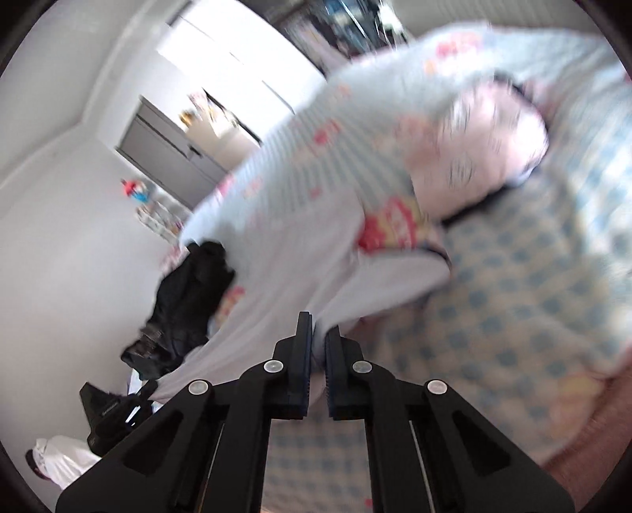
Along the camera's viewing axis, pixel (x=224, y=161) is 219 cm out.
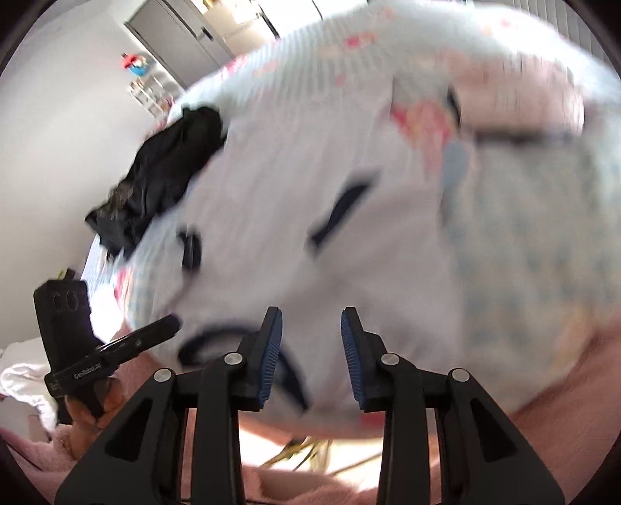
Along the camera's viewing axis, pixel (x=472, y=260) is 15 cm out.
